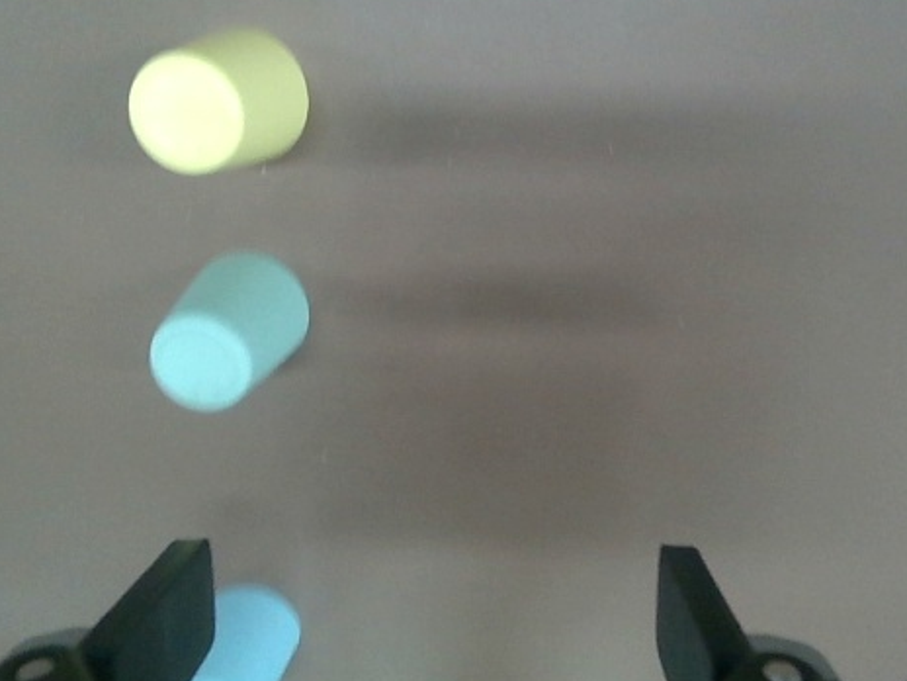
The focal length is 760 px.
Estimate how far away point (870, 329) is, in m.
0.467
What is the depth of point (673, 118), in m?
0.430
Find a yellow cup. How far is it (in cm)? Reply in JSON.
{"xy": [221, 102], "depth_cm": 35.7}
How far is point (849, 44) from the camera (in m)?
0.412
